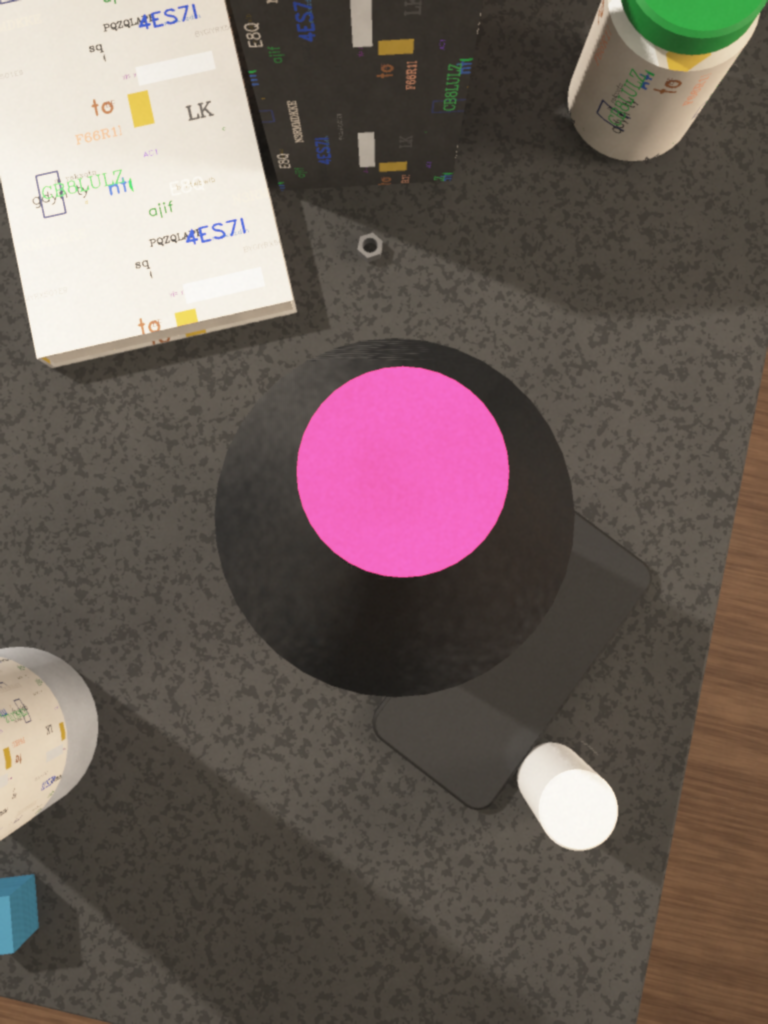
Of the two, the surface at (495,278) and the cylinder at (567,797), which one is farther back?
=> surface at (495,278)
Kindly provide the distance between the bottle at (396,513) and the cylinder at (567,797). (Unit: centimeters)
=> 28.8
Let me check the distance from the surface at (385,431) to the nut at (373,240). (Unit: centimeters)
=> 34.9
The bottle at (396,513): less than 20 cm from camera?
=> Yes.
Range to the nut at (373,240)? (Unit: centimeters)
=> 42.8
Pick the farther one: the surface at (385,431) or the surface at (72,133).
=> surface at (72,133)
Find the distance between the surface at (402,137) and the surface at (72,133). (Unit: centimeters)
=> 18.3
Say the depth of the surface at (533,828). (Unit: centimeters)
=> 40.6
